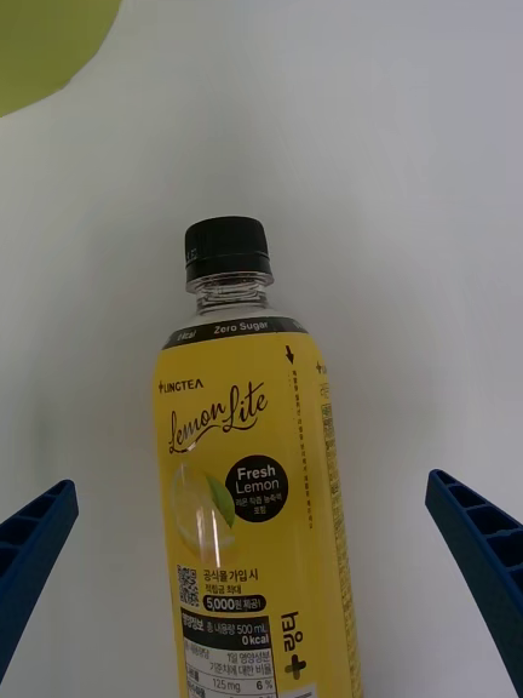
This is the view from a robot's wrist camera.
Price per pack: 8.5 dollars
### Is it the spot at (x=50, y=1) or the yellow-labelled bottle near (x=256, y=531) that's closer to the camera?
The yellow-labelled bottle near (x=256, y=531) is closer.

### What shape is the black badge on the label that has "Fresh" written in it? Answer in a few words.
A circle

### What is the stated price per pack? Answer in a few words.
8.5 dollars

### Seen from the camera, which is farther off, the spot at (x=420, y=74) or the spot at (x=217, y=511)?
Probably the spot at (x=420, y=74).

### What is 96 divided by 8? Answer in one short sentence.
96 divided by 8 is 12.

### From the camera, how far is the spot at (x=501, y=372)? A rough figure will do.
Close to 21 centimetres.

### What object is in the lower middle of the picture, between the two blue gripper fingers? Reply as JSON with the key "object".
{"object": "bottle"}

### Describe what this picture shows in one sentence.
A yellow-labelled Lemon Lite drink bottle with a black cap lies on a pale surface between two dark blue gripper fingers, with part of a yellow-green object in the top left corner.

